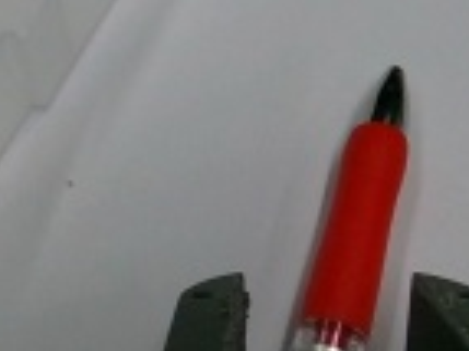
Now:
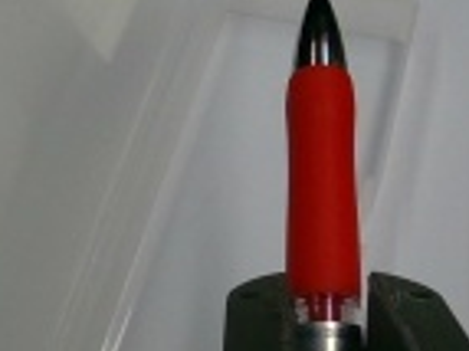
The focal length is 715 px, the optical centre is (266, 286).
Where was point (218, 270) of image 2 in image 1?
out of view
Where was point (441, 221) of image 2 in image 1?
out of view
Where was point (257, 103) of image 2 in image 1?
out of view
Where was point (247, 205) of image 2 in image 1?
out of view
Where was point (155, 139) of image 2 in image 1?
out of view
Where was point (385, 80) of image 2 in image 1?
out of view
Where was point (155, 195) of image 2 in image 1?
out of view
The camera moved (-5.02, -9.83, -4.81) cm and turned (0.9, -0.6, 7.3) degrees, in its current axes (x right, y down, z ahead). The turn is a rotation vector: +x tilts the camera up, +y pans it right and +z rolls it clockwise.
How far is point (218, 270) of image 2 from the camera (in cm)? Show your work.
Same point in image 1: out of view, so can't triangulate
Estimated depth ≈ 22.2 cm
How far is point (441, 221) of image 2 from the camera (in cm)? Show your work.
Same point in image 1: out of view, so can't triangulate
Estimated depth ≈ 22.6 cm
